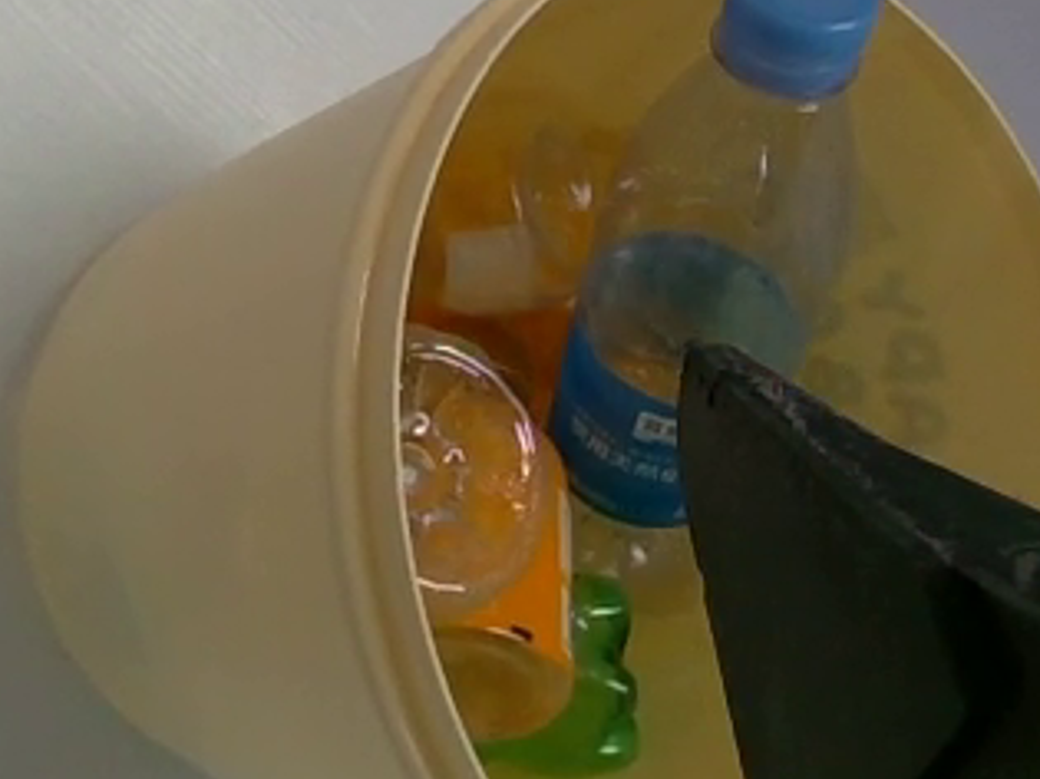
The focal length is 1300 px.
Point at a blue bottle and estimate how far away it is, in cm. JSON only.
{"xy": [724, 229], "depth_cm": 32.6}
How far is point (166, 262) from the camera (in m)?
0.344
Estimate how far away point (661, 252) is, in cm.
34.0
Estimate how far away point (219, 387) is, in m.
0.278
